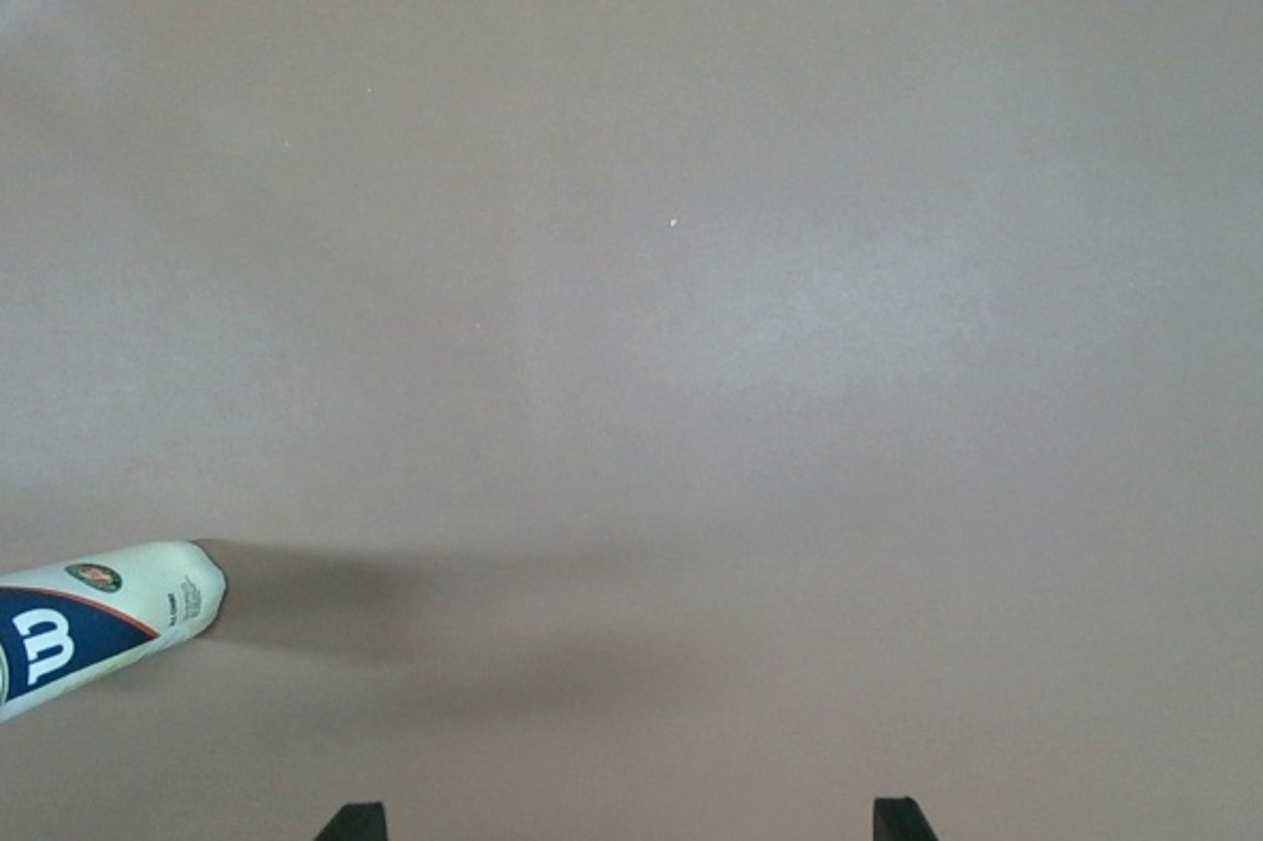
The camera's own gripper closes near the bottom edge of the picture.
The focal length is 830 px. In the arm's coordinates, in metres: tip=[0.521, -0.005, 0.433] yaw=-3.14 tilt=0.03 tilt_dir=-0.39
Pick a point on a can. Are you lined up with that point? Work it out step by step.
Can: at (96, 618)
Spot straight below the gripper: (679, 533)
Offset right in the picture ≈ -0.327 m
Offset up in the picture ≈ -0.026 m
Picture right, in the arm's axes = (cos(yaw), sin(yaw)) = (cos(-3.14), sin(-3.14)) = (-1.000, -0.002)
Picture up, in the arm's axes = (-sin(yaw), cos(yaw)) = (0.002, -1.000)
Move = offset right * picture right + offset up * picture up = -0.327 * (-1.000, -0.002) + (-0.026) * (0.002, -1.000) = (0.327, 0.027) m
New position = tip + move = (0.521, -0.005) + (0.327, 0.027) = (0.848, 0.022) m
Length of the move = sqrt(0.327^2 + 0.027^2) = 0.328 m
Lined up (within 0.02 m)? 0.328 >= 0.02, so no
